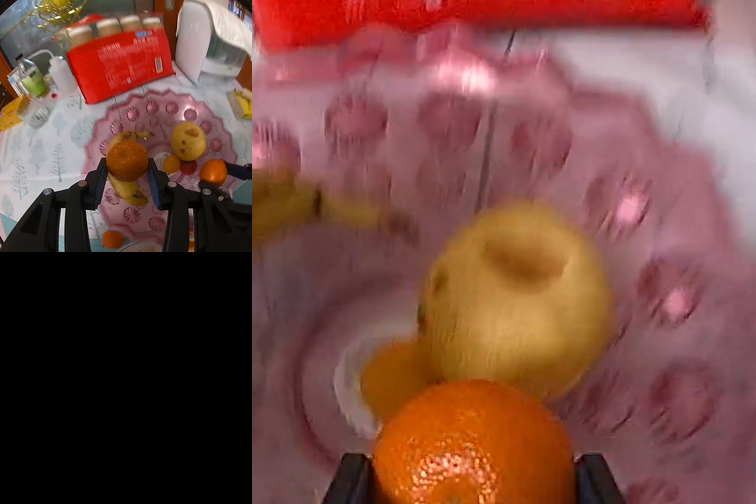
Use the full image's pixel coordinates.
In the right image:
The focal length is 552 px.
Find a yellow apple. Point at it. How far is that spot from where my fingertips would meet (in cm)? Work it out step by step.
Where the fingertips would meet: at (477, 475), depth ≈ 12.9 cm
Yellow apple: at (516, 308), depth ≈ 16.8 cm
Forward = object depth - fingertip depth = 16.8 - 12.9 = 3.9 cm
Right of the fingertips ≈ 1.2 cm
Down from the fingertips ≈ -4.1 cm
Distance = √(forward² + right² + down²) = √(3.9² + 1.2² + (-4.1)²) = 5.8 cm
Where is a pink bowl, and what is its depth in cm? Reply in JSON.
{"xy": [696, 389], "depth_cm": 17.9}
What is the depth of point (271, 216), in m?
0.214
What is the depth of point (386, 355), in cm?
20.6
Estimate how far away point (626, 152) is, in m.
0.210
